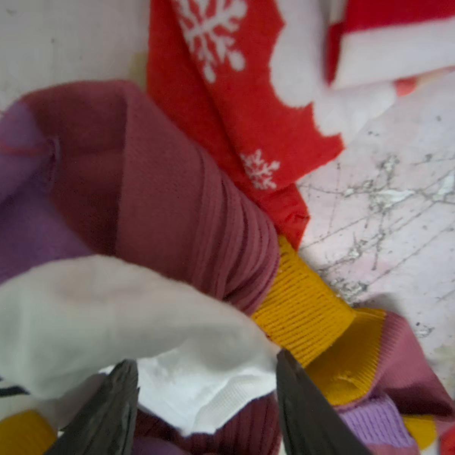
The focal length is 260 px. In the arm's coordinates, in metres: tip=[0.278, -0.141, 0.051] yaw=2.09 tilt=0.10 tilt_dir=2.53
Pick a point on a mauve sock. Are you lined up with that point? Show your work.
Mauve sock: at (163, 198)
Spot straight below the gripper: (200, 294)
Gap right in the picture ~ -0.013 m
Gap up in the picture ~ 0.060 m
Picture right, in the arm's axes = (cos(yaw), sin(yaw)) = (cos(2.09), sin(2.09)) = (-0.496, 0.868)
Picture up, in the arm's axes = (-sin(yaw), cos(yaw)) = (-0.868, -0.496)
Move = gap right * picture right + gap up * picture up = -0.013 * (-0.496, 0.868) + 0.060 * (-0.868, -0.496) = (-0.046, -0.041) m
Target = tip + move = (0.278, -0.141) + (-0.046, -0.041) = (0.232, -0.182) m
Length of the move = sqrt((-0.046)**2 + (-0.041)**2) = 0.062 m
Lined up (within 0.02 m)? 0.062 >= 0.02, so no
